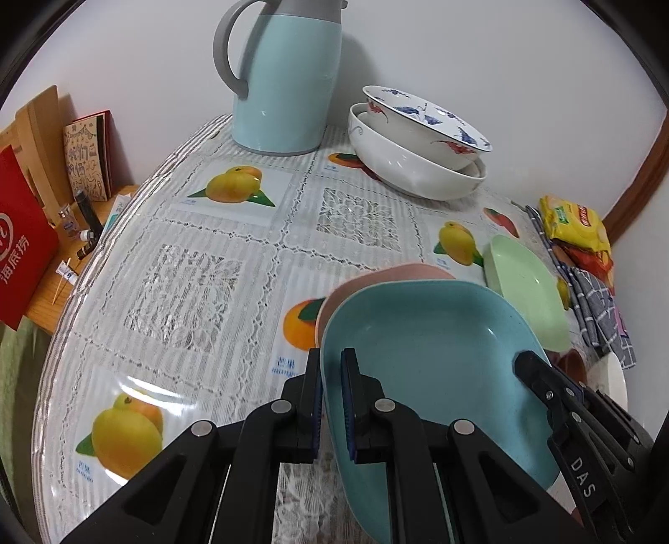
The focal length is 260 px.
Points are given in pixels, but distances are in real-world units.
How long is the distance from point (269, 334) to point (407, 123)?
0.235 m

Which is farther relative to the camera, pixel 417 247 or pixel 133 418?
pixel 417 247

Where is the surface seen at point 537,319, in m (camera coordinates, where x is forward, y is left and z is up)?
(0.239, -0.254, -0.035)

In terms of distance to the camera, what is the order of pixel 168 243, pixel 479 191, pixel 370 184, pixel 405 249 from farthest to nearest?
1. pixel 479 191
2. pixel 370 184
3. pixel 405 249
4. pixel 168 243

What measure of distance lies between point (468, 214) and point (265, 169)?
0.270 metres

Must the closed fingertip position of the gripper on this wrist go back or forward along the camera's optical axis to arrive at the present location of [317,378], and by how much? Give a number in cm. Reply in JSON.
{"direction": "back", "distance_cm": 3.7}

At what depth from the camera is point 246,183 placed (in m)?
0.235

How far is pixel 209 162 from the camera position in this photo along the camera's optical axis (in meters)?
0.244

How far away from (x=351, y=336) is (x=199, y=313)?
0.103 metres

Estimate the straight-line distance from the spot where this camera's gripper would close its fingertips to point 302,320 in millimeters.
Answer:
50

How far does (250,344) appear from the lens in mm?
157

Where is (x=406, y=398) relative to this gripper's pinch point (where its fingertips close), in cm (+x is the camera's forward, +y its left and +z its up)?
(0.4, -4.4, -2.7)

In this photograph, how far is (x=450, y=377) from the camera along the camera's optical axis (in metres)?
0.143

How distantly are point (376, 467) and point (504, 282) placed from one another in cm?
25.4

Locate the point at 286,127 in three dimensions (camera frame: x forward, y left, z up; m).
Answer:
(0.256, 0.051, 0.193)

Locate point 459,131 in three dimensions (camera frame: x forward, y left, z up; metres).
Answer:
(0.292, -0.192, 0.237)

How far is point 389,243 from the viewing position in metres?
0.233

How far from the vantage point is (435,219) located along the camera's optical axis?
0.897 ft

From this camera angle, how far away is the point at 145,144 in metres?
0.369

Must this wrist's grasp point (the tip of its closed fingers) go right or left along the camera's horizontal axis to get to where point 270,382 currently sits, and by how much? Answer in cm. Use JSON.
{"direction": "left", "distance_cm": 3.6}

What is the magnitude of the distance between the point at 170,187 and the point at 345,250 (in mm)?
193

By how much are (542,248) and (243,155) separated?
50.7 cm

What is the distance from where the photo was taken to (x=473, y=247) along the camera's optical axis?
0.262m

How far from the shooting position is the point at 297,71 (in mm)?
197

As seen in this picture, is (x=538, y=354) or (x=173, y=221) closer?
(x=538, y=354)

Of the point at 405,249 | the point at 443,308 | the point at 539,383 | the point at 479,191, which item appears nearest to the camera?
the point at 539,383

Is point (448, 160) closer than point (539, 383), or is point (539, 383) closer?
point (539, 383)
